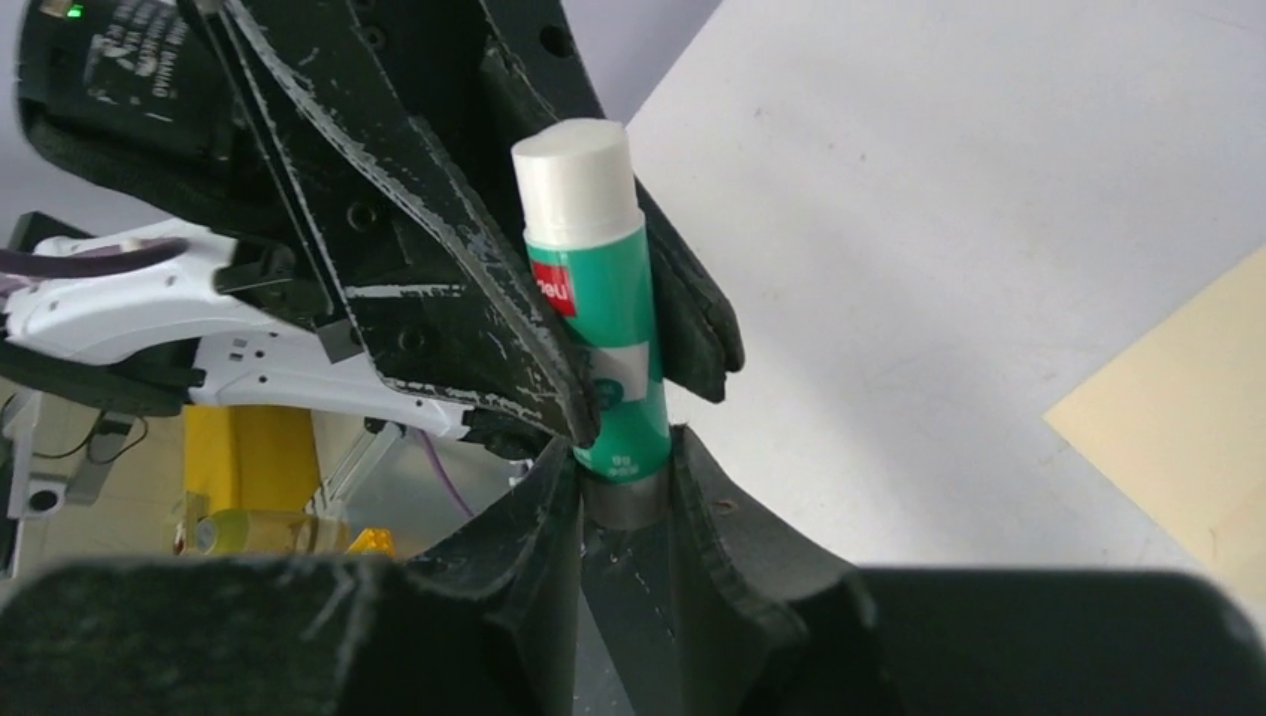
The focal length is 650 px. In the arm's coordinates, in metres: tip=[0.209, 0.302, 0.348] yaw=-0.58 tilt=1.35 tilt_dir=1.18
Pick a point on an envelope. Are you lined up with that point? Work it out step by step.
Envelope: pixel (1180, 418)
Where the gripper would land, going straight down: (628, 440)
Error right in the picture ~ 0.107 m
Error up in the picture ~ 0.064 m
Picture right, in the arm's axes = (cos(yaw), sin(yaw)) = (cos(-0.58), sin(-0.58)) = (0.836, -0.548)
Picture up, in the arm's axes = (-sin(yaw), cos(yaw)) = (0.548, 0.836)
Move = error right * picture right + error up * picture up = 0.107 * (0.836, -0.548) + 0.064 * (0.548, 0.836) = (0.125, -0.005) m
New position = tip + move = (0.209, 0.302) + (0.125, -0.005) = (0.334, 0.297) m
Distance to move = sqrt(0.125**2 + (-0.005)**2) = 0.125 m
Lined up (within 0.02 m)? 0.125 >= 0.02, so no
